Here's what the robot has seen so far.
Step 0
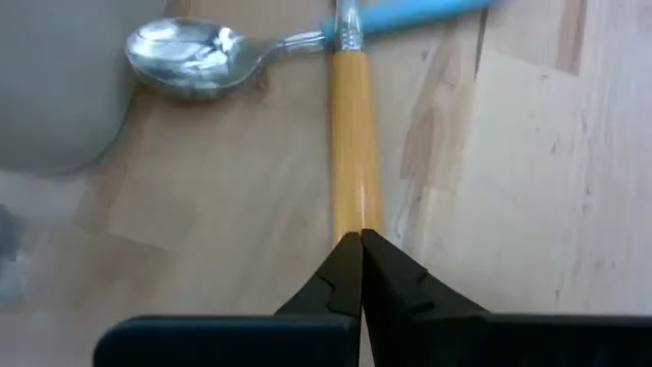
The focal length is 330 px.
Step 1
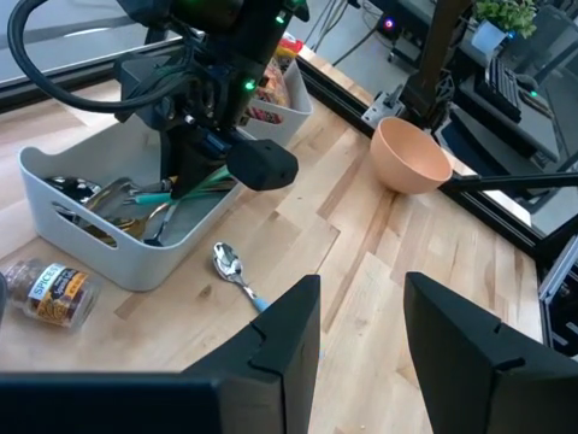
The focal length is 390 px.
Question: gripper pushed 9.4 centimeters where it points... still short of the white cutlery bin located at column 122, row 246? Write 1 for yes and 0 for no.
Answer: 1

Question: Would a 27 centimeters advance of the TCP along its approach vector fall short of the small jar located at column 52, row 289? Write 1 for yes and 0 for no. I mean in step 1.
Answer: 0

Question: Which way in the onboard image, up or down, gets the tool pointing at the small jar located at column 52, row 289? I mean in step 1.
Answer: down

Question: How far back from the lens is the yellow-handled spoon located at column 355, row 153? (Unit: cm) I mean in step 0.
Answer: 11.1 centimeters

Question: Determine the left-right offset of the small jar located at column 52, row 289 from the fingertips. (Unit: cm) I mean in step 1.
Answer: 20.9 centimeters to the left

